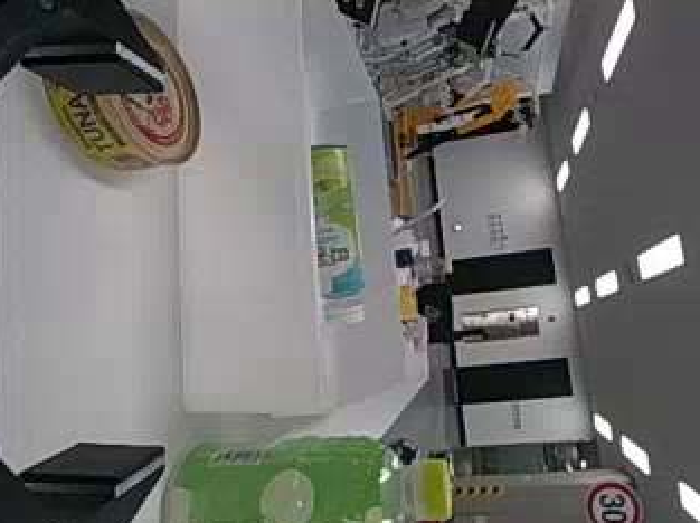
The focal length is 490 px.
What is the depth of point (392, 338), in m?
0.526
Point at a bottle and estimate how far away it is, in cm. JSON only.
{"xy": [309, 486], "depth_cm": 25.2}
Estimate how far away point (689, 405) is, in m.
4.471
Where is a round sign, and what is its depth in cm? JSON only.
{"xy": [613, 506], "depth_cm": 412.5}
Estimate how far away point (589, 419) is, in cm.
890.5
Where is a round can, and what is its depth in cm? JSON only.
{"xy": [133, 130], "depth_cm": 23.4}
